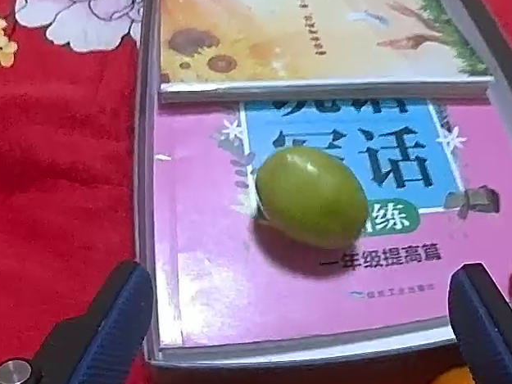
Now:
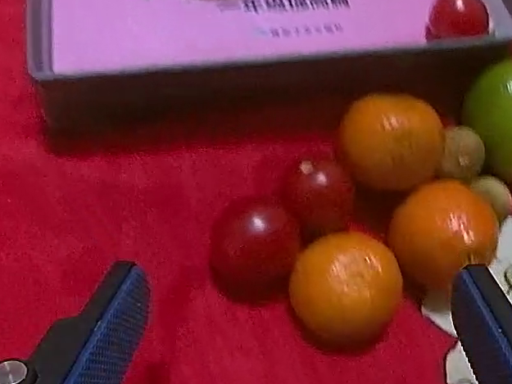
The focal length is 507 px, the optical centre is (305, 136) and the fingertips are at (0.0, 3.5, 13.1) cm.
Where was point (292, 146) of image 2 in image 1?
out of view
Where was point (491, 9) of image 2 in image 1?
out of view
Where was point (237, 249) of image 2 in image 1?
out of view
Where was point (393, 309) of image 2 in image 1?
out of view
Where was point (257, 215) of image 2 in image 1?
out of view
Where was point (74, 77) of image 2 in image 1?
[185, 363]
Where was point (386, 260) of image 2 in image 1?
out of view
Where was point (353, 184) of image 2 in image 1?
out of view
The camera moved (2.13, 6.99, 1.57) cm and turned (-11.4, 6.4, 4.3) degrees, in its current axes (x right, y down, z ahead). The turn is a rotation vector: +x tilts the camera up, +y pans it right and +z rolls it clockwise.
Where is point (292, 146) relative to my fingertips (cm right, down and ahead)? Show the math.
In image 1: out of view, so can't triangulate
Depth ≈ 19.7 cm
Right of the camera = (x − centre x) × depth / focal length = (292 − 305) × 19.7 / 507 = -0.5 cm
Down from the camera = (y − centre y) × depth / focal length = (146 − 136) × 19.7 / 507 = 0.4 cm
From the fingertips = (right, down, depth) − fingertips = (-0.5, 0.4, 19.7) − (0.0, 3.5, 13.1) = (-0.5, -3.1, 6.6) cm
Between the fingers? no
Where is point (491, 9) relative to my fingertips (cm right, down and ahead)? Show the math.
In image 1: out of view, so can't triangulate
Depth ≈ 25.4 cm
Right of the camera ≈ 10.0 cm
Down from the camera ≈ -6.9 cm
From the fingertips = (right, down, depth) − fingertips = (10.0, -6.9, 25.4) − (0.0, 3.5, 13.1) = (10.0, -10.4, 12.3) cm
Between the fingers? no
